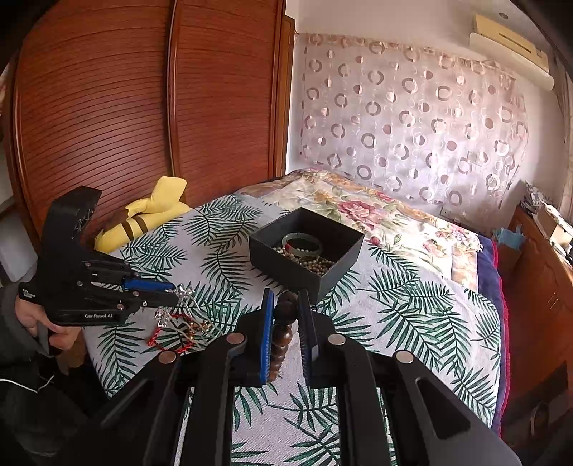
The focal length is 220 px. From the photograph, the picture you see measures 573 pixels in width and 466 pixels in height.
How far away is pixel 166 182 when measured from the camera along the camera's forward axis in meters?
0.626

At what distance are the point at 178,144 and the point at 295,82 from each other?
1751mm

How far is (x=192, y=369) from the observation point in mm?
67

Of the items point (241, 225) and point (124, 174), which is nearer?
point (241, 225)

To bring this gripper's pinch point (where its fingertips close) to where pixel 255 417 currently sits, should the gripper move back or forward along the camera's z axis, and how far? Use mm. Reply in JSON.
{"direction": "forward", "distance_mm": 36}

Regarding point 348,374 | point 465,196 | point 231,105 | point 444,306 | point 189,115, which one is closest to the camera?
point 348,374

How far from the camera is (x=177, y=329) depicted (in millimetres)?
242

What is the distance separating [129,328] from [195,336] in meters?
0.102

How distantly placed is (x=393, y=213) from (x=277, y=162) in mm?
854

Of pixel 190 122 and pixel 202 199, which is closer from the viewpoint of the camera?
pixel 190 122

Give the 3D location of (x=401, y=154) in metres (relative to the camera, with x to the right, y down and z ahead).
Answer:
(1.067, -0.802, 1.702)

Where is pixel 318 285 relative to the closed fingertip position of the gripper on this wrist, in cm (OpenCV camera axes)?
(3.9, 1.6, 13.3)

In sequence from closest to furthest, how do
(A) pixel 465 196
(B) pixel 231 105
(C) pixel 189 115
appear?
1. (C) pixel 189 115
2. (B) pixel 231 105
3. (A) pixel 465 196

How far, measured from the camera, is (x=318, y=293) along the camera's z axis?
0.269 metres

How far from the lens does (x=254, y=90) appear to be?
1.041 metres

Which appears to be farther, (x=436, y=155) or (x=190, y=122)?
(x=436, y=155)

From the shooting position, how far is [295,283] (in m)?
0.290

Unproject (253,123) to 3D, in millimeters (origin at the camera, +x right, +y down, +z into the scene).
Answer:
(-190, -699, 1164)

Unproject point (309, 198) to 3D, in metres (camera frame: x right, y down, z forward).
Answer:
(0.137, -0.249, 1.230)

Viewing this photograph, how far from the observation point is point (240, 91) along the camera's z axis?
97.2cm

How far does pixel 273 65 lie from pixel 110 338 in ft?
4.855

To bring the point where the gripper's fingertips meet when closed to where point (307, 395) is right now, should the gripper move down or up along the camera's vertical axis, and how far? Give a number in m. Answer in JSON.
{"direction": "down", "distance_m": 0.122}

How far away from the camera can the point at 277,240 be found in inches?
14.78

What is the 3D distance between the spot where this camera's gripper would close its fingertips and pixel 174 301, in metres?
0.151

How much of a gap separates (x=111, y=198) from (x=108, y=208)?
1.80 inches

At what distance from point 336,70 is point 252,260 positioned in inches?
85.86

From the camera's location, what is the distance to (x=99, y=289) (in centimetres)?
14.4
